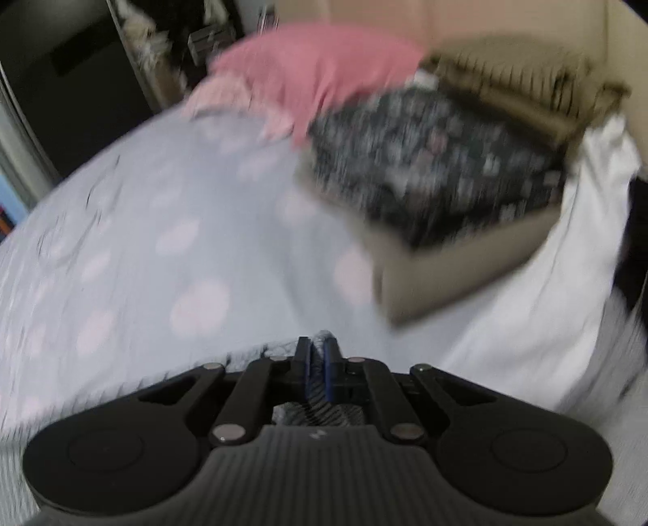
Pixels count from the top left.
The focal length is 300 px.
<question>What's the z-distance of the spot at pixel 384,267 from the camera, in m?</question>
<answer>0.229 m.</answer>
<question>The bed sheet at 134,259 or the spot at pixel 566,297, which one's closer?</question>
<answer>The spot at pixel 566,297.</answer>
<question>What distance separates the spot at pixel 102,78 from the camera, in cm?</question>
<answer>129.2 cm.</answer>
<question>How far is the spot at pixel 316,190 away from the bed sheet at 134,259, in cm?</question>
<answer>27.6 cm.</answer>
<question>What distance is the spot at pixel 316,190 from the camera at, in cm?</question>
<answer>36.7 cm.</answer>
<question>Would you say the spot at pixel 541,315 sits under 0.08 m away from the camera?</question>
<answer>No.</answer>
